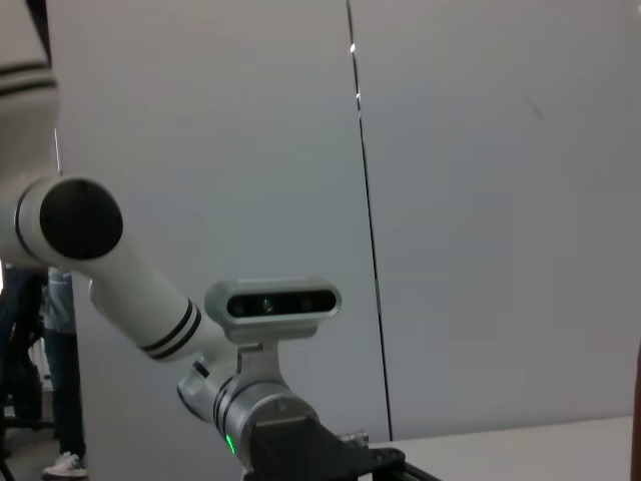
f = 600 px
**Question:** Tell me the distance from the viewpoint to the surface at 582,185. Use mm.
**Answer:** approximately 812 mm

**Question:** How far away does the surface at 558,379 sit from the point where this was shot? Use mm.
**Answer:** approximately 817 mm

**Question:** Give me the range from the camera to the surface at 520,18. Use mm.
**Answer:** approximately 816 mm

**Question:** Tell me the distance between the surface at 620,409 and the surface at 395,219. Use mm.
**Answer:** approximately 391 mm

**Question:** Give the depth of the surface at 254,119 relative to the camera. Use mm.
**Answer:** approximately 820 mm

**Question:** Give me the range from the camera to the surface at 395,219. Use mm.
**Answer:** approximately 819 mm

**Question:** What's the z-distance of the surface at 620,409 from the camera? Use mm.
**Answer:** approximately 815 mm

